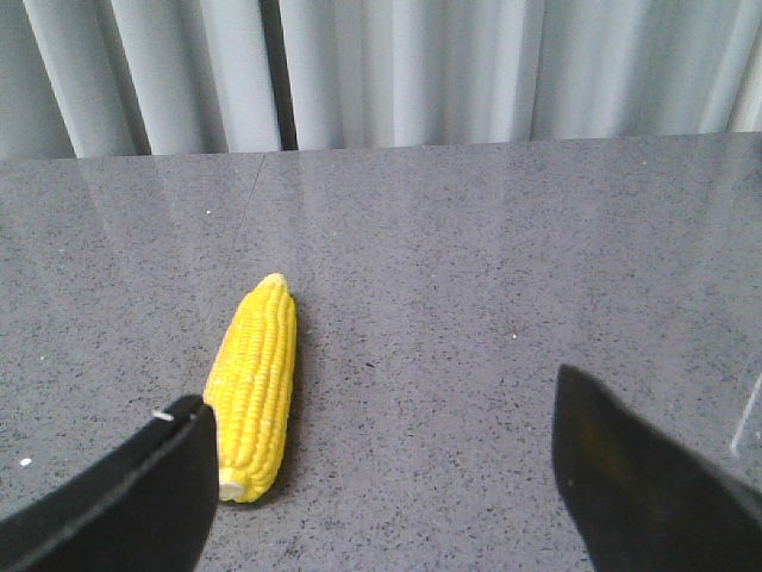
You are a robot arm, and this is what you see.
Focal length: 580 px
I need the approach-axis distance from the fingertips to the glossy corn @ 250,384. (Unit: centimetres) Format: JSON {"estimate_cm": 18.8}
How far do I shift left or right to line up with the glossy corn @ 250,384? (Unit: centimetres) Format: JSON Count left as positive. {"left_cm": 7.5}
